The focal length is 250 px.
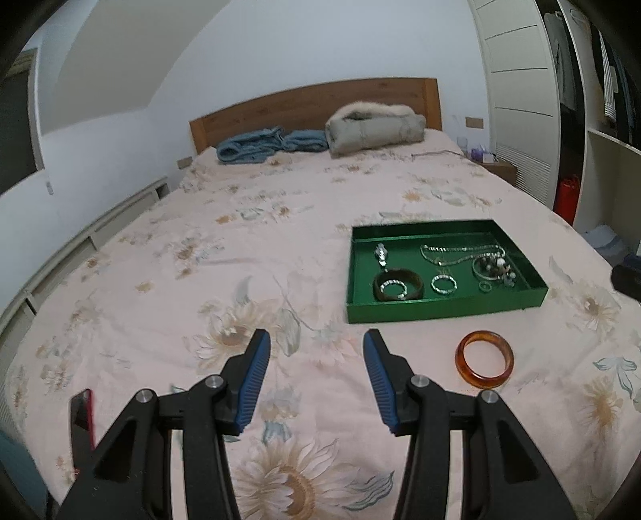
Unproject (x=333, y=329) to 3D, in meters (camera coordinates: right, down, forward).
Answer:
(0.020, 0.076, 0.304)

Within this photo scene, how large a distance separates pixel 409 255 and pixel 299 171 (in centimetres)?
85.3

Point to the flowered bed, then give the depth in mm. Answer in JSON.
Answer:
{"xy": [248, 248], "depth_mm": 525}

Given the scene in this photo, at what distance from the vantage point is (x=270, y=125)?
5.011 ft

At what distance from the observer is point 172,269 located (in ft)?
1.694

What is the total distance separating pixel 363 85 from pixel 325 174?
0.967 m

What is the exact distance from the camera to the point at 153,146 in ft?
5.358

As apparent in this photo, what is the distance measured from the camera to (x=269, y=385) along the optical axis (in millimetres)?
250

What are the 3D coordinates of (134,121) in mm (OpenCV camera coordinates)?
(-1540, -1246, 1343)

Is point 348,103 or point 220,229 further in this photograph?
point 348,103

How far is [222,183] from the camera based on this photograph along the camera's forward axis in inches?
47.80

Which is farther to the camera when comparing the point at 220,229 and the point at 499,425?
the point at 220,229

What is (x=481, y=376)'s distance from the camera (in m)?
0.197

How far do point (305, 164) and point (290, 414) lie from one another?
1.191 meters

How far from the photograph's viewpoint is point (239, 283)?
419 mm

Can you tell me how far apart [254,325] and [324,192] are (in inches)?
21.81

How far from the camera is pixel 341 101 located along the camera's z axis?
54.73 inches

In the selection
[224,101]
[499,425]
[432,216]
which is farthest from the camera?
[224,101]
